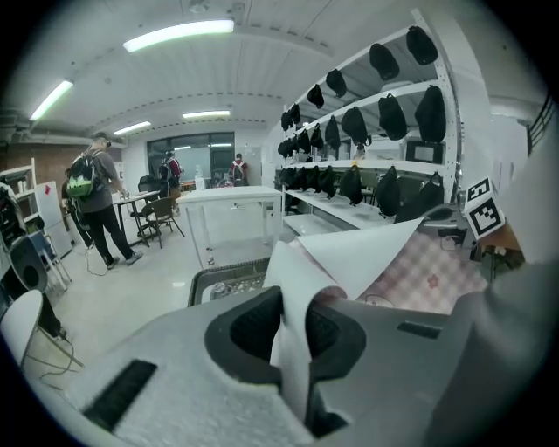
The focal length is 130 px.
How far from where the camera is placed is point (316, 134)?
1.051m

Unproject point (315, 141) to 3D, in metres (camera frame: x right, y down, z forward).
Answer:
(0.322, -0.741, 1.062)

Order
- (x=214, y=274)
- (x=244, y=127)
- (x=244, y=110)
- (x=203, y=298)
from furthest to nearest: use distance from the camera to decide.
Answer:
(x=244, y=127) → (x=244, y=110) → (x=214, y=274) → (x=203, y=298)

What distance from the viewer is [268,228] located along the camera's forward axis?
2.210m

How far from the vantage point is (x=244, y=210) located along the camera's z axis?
10.210 ft

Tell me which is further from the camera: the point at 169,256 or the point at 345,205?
the point at 169,256

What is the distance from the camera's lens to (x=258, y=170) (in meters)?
4.397

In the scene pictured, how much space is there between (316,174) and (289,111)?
102.2 centimetres

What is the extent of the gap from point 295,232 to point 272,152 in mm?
3447

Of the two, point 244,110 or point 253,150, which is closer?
point 244,110

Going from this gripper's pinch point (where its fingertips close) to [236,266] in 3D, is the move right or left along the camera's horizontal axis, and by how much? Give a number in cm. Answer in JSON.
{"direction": "left", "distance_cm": 13.5}

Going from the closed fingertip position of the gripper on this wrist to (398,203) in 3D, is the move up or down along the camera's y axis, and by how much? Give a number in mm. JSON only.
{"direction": "up", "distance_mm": 152}

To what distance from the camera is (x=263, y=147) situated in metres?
4.101

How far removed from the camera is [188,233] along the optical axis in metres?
0.909

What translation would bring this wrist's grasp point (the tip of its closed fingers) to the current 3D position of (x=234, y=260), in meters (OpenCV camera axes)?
(-0.522, 0.369, 1.289)

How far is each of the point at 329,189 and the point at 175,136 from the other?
522.7 cm

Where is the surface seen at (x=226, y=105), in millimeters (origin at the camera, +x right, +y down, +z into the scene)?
(-1392, -3070, 2583)

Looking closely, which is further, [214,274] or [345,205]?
[345,205]

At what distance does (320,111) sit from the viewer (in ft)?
4.852

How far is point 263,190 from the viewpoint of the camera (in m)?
1.120

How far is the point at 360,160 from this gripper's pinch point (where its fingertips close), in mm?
935

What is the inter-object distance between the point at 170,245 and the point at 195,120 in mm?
4151

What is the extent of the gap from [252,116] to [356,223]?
15.237 ft

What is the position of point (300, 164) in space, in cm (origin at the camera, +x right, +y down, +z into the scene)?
(24.3, -69.5, 146.8)

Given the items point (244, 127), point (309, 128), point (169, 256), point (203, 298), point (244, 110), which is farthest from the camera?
point (244, 127)

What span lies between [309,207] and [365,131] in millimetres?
1836

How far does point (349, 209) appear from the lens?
3.448ft
